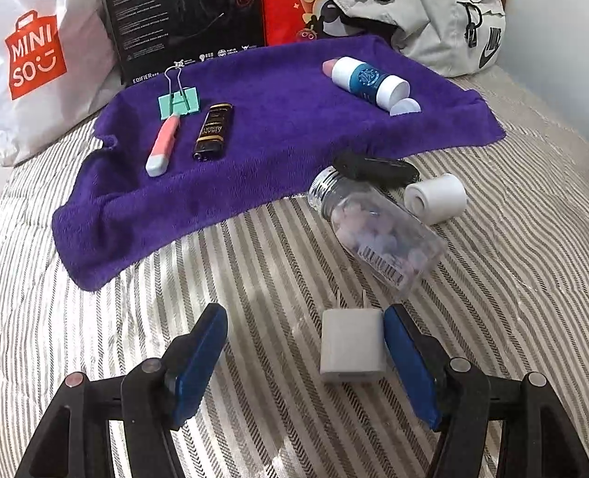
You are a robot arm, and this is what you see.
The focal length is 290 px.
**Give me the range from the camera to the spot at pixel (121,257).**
About 160 mm.

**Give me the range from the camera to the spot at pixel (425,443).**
About 97 mm.

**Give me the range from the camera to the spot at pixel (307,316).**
About 141 mm.

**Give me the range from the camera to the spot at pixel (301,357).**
About 129 mm.

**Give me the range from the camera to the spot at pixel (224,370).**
About 126 mm.

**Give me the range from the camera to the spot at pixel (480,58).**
About 296 mm.

